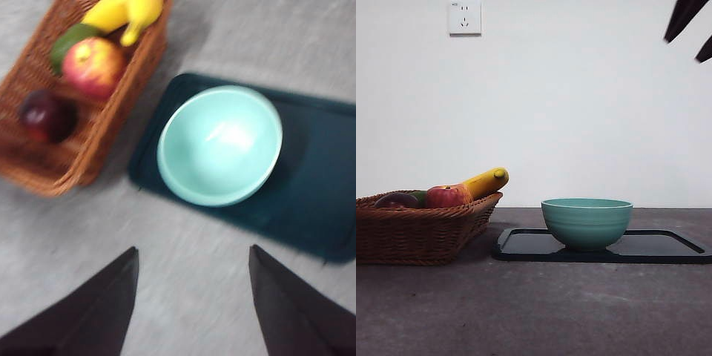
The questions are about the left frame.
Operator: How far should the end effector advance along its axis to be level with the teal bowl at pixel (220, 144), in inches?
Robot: 10.1
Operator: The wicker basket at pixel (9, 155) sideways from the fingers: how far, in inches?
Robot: 9.6 left
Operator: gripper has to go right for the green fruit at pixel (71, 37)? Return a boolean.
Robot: False
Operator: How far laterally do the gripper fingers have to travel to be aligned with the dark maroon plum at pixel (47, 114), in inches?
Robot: 6.9 left
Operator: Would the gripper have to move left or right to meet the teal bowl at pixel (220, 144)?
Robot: right
